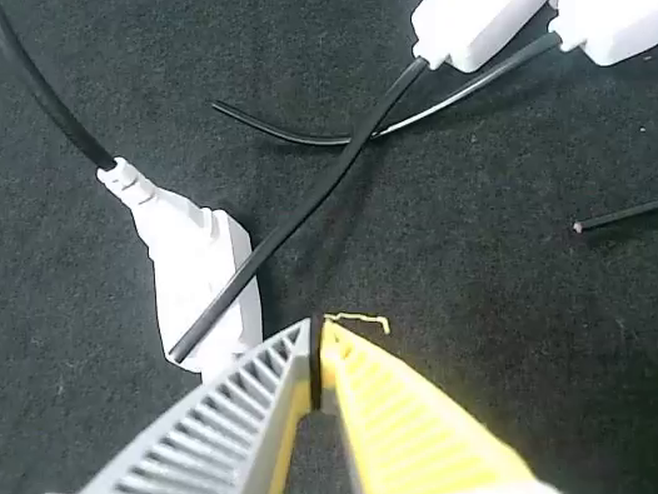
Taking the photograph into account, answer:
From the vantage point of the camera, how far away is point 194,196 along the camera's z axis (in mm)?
225

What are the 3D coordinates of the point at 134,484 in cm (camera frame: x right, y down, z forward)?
(-2.7, 3.3, 8.1)

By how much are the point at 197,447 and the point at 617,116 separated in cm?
15.9

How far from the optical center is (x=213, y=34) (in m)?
0.260

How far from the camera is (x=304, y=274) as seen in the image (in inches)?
7.63

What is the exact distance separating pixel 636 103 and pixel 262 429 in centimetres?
15.5

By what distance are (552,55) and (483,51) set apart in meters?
0.023

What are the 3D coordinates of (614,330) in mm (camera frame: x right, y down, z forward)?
(77, 23, 154)

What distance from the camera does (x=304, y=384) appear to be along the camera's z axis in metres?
0.117

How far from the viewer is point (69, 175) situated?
256 mm

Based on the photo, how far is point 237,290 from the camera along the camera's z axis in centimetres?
18.0

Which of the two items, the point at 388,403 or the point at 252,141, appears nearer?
the point at 388,403

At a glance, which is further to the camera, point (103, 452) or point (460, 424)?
point (103, 452)

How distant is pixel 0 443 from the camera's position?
0.212 metres

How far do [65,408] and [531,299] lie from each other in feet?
0.540

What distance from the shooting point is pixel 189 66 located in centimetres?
25.7

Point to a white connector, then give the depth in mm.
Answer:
[193, 274], 183 mm

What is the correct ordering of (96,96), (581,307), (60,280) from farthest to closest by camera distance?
(96,96) > (60,280) > (581,307)
